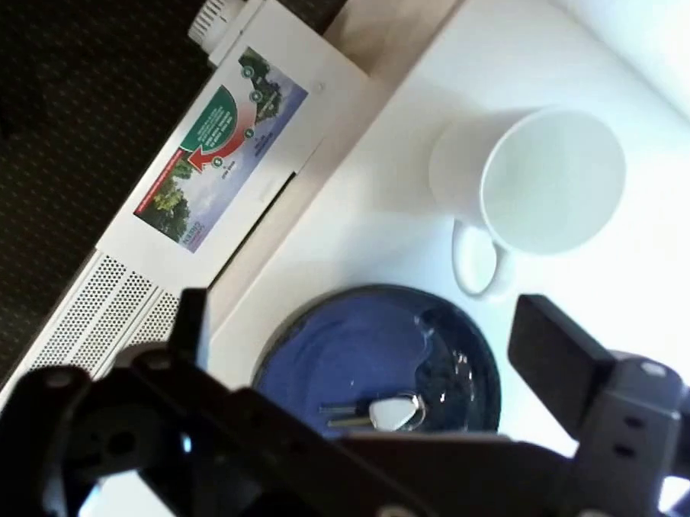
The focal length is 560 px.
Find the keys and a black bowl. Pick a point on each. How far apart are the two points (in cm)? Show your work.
Keys: at (394, 412), depth ≈ 43.5 cm
Black bowl: at (339, 334), depth ≈ 43.3 cm
Difference across the image ≈ 7.4 cm
Depth difference = 43.5 − 43.3 = 0.2 cm
Total distance = √(difference across the image² + depth difference²) = √(7.4² + 0.2²) = 7.4 cm
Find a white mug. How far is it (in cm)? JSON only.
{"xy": [553, 182], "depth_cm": 34.9}
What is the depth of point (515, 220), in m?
0.35
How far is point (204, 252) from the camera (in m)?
0.59
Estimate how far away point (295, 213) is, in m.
0.45
